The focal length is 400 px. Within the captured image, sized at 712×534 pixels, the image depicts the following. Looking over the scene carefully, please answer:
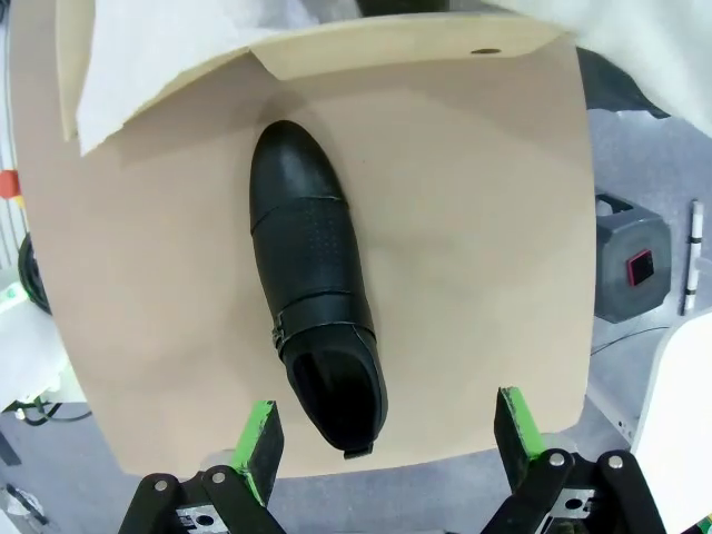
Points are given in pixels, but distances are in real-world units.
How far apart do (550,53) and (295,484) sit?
5.328ft

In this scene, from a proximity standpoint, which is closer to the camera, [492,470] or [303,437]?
[303,437]

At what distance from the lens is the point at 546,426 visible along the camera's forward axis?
0.415 metres

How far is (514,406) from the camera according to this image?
11.4cm

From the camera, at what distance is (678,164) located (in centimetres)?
115.6

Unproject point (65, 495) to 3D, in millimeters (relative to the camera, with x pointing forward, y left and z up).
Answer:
(1627, 1665, -1253)

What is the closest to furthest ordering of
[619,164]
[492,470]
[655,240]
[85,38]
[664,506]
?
1. [85,38]
2. [664,506]
3. [655,240]
4. [619,164]
5. [492,470]

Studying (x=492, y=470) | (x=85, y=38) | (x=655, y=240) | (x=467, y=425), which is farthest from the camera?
(x=492, y=470)

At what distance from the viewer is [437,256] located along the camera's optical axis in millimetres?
357

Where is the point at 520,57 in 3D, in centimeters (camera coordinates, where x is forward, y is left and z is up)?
(30.4, -14.8, 19.8)

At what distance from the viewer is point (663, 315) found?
1.324 meters

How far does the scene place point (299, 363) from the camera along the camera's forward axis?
0.944 ft

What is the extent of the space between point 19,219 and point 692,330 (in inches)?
37.21

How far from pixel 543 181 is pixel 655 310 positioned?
57.30 inches

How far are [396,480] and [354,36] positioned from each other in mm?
1582

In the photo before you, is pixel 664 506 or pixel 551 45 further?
pixel 664 506

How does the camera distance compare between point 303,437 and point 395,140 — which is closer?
point 395,140

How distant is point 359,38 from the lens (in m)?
0.218

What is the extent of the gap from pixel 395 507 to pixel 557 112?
1645 mm

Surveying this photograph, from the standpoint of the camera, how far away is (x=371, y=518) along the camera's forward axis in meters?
1.529

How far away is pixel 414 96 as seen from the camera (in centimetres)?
31.7

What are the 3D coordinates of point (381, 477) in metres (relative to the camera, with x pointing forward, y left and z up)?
(1.458, -0.102, -0.794)

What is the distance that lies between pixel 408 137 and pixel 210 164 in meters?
0.175
